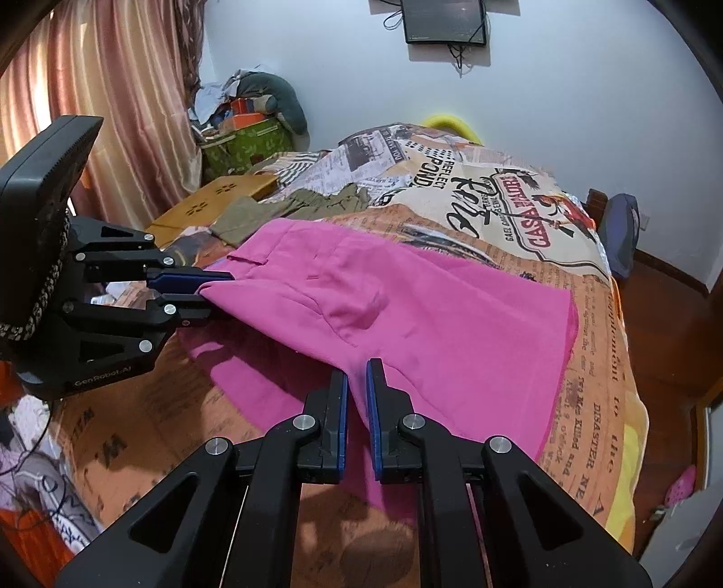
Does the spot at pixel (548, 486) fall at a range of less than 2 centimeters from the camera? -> no
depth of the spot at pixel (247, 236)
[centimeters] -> 48.5
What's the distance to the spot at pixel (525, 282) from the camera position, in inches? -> 10.4
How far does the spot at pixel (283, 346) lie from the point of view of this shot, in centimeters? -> 17.2
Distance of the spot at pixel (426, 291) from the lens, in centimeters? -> 23.1
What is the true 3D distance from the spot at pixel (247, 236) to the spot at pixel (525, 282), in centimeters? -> 45.6
